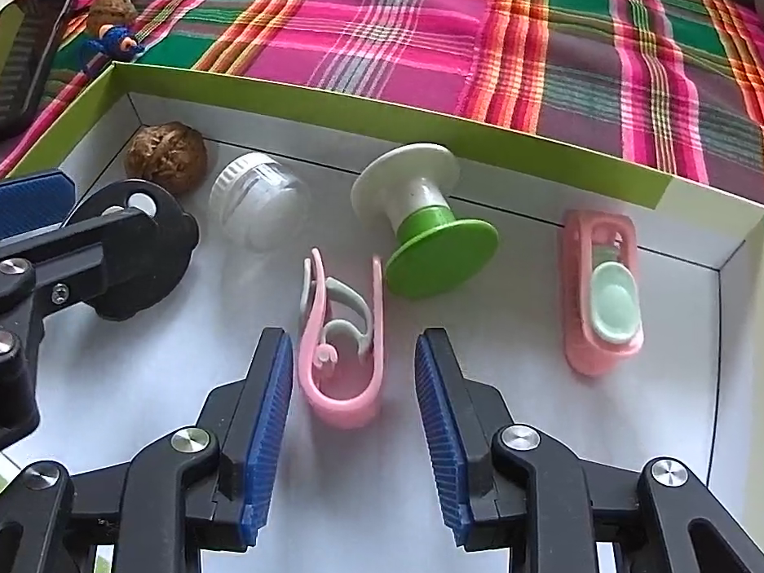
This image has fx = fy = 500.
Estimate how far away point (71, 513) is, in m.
0.062
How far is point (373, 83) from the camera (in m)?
0.207
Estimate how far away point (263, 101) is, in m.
0.165
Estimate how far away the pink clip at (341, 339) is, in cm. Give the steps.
Real span: about 2.0 cm
Edge pixels: (301, 336), (383, 343)
Span in the image = sqrt((383 - 301)^2 + (343 - 336)^2) = 82 px
Depth = focal length * real span / span in the image = 500 * 2.0 / 82 = 12.2 cm
